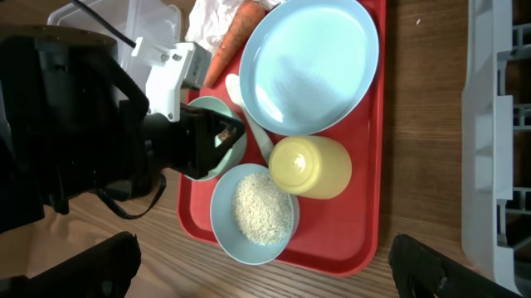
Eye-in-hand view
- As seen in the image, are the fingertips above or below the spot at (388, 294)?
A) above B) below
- A
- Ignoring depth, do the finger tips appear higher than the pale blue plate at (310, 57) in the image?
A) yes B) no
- B
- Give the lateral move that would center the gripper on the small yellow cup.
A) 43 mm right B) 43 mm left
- A
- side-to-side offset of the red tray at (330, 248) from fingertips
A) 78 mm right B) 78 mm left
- A
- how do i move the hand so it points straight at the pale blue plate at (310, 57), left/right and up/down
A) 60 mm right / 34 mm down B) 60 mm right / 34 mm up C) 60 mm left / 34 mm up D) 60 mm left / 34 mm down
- B
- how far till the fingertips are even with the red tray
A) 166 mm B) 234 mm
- A
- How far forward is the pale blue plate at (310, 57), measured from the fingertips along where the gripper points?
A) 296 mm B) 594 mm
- A
